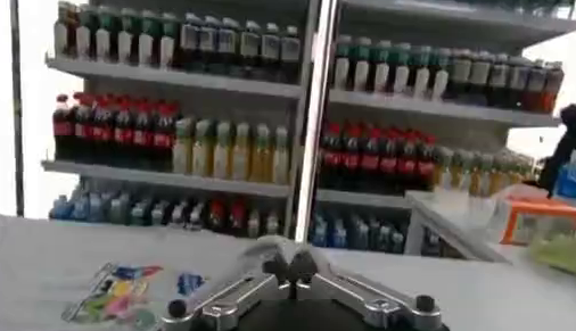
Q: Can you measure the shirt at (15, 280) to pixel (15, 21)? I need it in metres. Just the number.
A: 1.10
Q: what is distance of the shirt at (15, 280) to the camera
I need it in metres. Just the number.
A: 0.41
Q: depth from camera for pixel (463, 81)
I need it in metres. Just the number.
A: 1.40
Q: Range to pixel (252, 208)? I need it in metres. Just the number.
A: 1.51
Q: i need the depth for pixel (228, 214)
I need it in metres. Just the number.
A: 1.43
